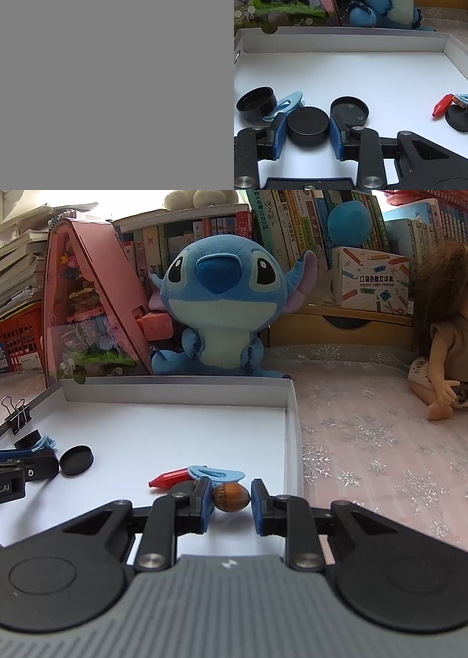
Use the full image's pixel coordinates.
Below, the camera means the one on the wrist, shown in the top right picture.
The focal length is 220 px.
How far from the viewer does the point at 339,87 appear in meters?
0.23

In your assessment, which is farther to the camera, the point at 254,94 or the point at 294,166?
the point at 254,94

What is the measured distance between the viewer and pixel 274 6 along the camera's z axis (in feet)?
0.82

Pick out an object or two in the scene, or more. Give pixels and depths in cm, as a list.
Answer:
- open black cap (256, 105): 16.7 cm
- white shallow box (369, 72): 25.4 cm
- black round disc (308, 129): 16.2 cm
- light-blue clip (286, 102): 17.8 cm
- upturned black lid (349, 111): 19.4 cm

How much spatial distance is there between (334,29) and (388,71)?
84 millimetres

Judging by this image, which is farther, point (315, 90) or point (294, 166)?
point (315, 90)

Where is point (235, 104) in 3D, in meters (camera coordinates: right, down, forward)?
(-0.103, 0.011, 0.178)

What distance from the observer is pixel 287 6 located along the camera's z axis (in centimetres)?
25.6

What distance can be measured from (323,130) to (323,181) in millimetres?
99

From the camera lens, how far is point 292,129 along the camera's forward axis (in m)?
0.16

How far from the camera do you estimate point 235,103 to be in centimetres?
17.8

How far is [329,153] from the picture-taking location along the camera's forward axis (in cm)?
16.4

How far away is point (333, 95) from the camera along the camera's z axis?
0.21 m

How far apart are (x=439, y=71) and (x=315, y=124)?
0.642 ft

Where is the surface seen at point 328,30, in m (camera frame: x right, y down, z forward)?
(-0.027, -0.080, 0.261)

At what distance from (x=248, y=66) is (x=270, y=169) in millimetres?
134

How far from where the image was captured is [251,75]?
0.707 ft

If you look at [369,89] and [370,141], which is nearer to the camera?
[370,141]
